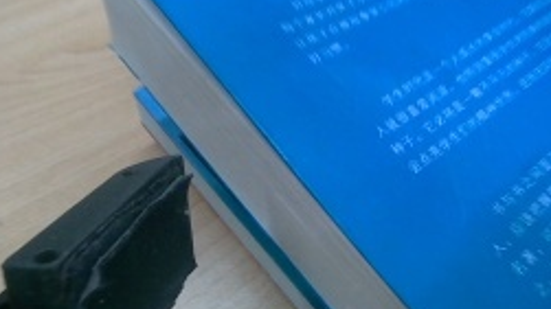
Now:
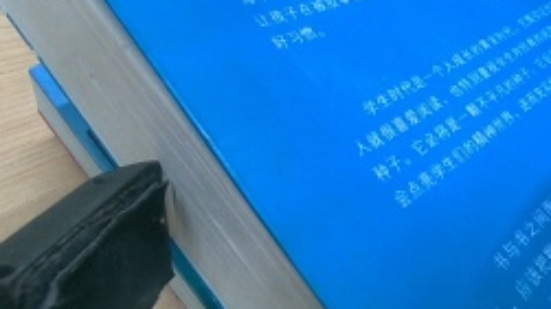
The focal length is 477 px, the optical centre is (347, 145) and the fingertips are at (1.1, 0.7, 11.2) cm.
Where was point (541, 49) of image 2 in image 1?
[542, 33]
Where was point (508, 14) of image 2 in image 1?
[511, 7]
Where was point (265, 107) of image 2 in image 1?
[305, 103]
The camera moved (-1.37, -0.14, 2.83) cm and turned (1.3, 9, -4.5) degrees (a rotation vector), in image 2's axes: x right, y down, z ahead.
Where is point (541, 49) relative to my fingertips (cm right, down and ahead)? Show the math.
Match in image 1: (542, 33)
Lens distortion: small
Corrected for the turn = (542, 33) rotated by (-1.3, -9, 4.5) degrees = (466, 62)
Parallax in x = 466 - 541 = -75 px
Pixels from centre = 466 - 347 = 119 px
Depth = (focal length * move right - pixels from centre * move ahead) / parallax = (477 * (-1.37) - 119 * 2.83) / (-75) = (-653.49 - 336.77) / (-75) = -990.26 / (-75) = 13.2 cm
Right of the camera = (x - centre x) * depth / focal length = (541 - 347) * 13.2 / 477 = 5.4 cm
Down from the camera = (y - centre y) * depth / focal length = (49 - 145) * 13.2 / 477 = -2.7 cm
Offset = (right, down, depth) - fingertips = (5.4, -2.7, 13.2) - (1.1, 0.7, 11.2) = (4.3, -3.4, 2.0) cm
If I closed now, would that point be between the fingertips? no
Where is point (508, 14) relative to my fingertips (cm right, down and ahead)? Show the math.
Match in image 1: (511, 7)
Lens distortion: small
Corrected for the turn = (511, 7) rotated by (-1.3, -9, 4.5) degrees = (440, 34)
Parallax in x = 440 - 508 = -68 px
Pixels from centre = 440 - 347 = 93 px
Depth = (focal length * move right - pixels from centre * move ahead) / parallax = (477 * (-1.37) - 93 * 2.83) / (-68) = (-653.49 - 263.19) / (-68) = -916.68 / (-68) = 13.5 cm
Right of the camera = (x - centre x) * depth / focal length = (508 - 347) * 13.5 / 477 = 4.6 cm
Down from the camera = (y - centre y) * depth / focal length = (14 - 145) * 13.5 / 477 = -3.7 cm
Offset = (right, down, depth) - fingertips = (4.6, -3.7, 13.5) - (1.1, 0.7, 11.2) = (3.5, -4.4, 2.3) cm
If I closed now, would that point be between the fingertips? no
